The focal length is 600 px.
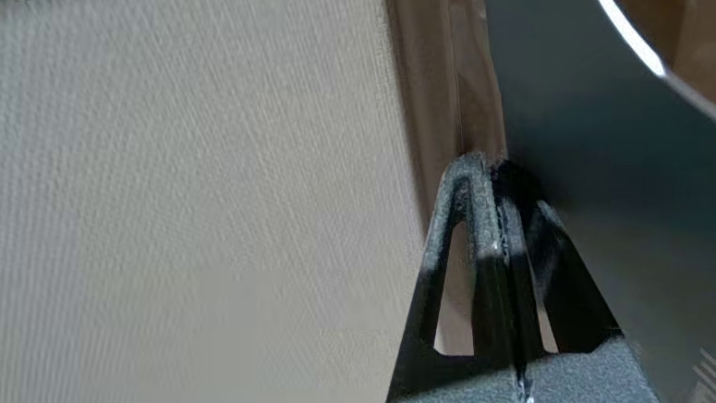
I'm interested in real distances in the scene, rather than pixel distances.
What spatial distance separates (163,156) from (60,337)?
0.066 meters

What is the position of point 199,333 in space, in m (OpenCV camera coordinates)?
(-0.045, 0.038, 0.182)

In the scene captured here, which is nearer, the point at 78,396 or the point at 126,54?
the point at 126,54

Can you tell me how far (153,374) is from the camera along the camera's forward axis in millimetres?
190

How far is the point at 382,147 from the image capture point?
0.149m

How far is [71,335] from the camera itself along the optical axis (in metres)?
0.171

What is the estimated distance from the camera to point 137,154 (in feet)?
0.455

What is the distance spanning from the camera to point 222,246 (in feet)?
0.530

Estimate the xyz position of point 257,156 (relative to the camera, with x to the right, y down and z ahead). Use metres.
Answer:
(-0.023, -0.011, 0.145)

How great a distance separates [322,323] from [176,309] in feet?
0.143

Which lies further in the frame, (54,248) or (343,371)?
(343,371)

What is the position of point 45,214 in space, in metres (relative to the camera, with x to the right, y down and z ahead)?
(-0.069, 0.003, 0.145)

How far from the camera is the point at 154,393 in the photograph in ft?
0.645

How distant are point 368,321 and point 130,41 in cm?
11.2

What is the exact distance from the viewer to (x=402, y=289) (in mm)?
187

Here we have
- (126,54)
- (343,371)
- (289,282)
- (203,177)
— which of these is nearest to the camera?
(126,54)

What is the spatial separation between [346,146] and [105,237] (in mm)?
61

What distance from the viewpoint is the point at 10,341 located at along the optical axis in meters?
0.168

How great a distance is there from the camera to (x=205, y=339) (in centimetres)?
18.5

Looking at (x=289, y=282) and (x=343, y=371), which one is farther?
(x=343, y=371)

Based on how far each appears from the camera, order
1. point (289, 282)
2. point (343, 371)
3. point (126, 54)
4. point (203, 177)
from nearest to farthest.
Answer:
point (126, 54) → point (203, 177) → point (289, 282) → point (343, 371)

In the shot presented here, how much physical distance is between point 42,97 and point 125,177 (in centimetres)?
2.4

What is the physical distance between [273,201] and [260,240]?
0.014 m
